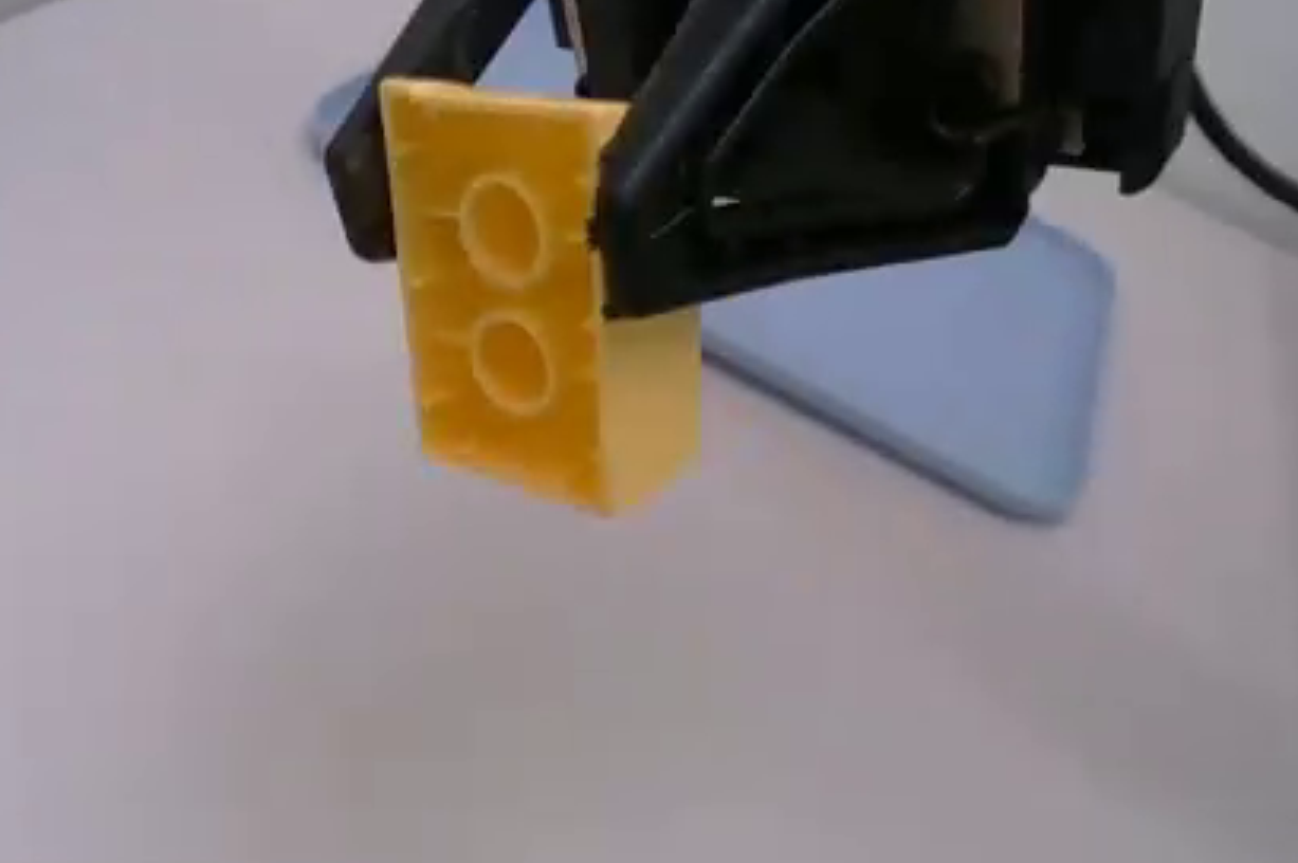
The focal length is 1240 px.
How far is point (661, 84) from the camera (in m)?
0.12
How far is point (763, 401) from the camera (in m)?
0.52
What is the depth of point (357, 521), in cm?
40.3
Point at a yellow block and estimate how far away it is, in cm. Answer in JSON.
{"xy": [512, 322], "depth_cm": 13.2}
